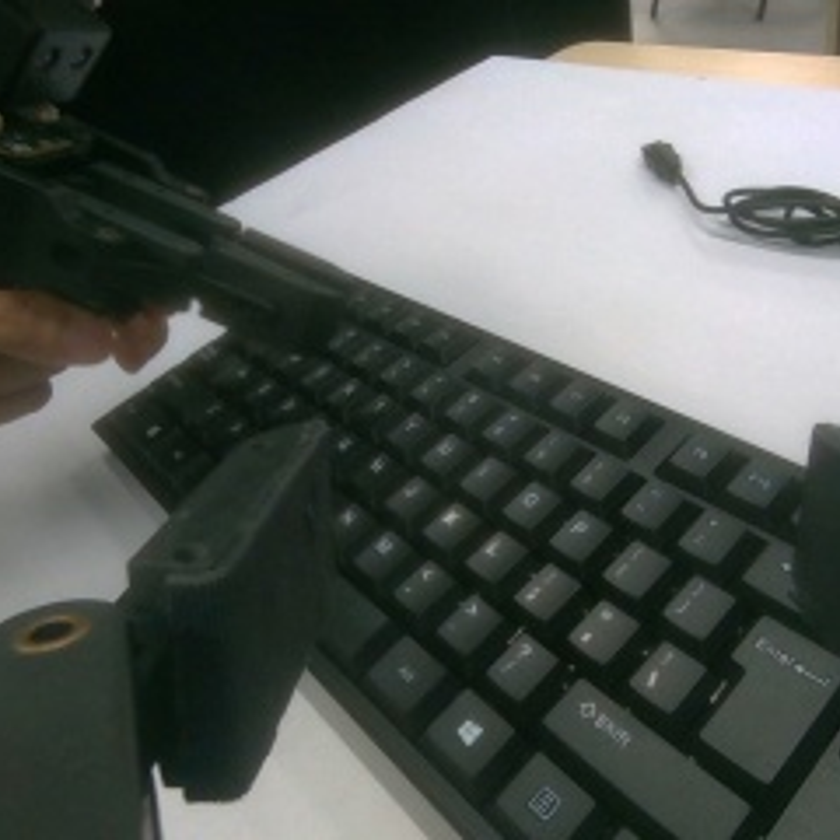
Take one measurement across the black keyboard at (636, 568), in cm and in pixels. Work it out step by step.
Real size ≈ 12.6 cm
Endpoints: (409, 774), (765, 453)
Size in the image = √((765 - 409)² + (774 - 453)²) = 479 px
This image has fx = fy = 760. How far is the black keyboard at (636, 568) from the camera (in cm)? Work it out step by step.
Depth = focal length × real size / size in the image = 760 × 12.6 / 479 = 20.0 cm
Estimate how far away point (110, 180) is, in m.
0.236
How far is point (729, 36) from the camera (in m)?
2.204
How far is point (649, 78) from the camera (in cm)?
49.6
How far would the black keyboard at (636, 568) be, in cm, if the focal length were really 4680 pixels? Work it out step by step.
Depth = focal length × real size / size in the image = 4680 × 12.6 / 479 = 123.1 cm
